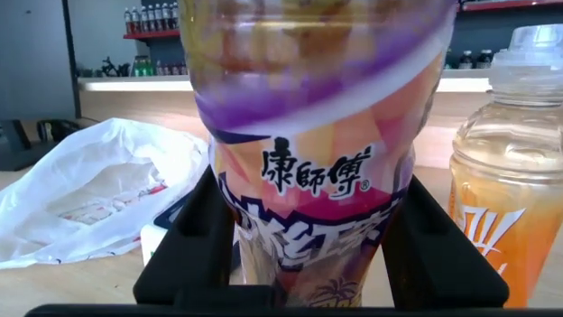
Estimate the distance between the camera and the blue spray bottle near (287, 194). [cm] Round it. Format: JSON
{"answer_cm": null}
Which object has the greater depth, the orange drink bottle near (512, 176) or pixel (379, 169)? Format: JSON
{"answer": "orange drink bottle near (512, 176)"}
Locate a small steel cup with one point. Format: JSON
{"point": null}
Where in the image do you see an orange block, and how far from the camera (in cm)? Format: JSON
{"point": null, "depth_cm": null}
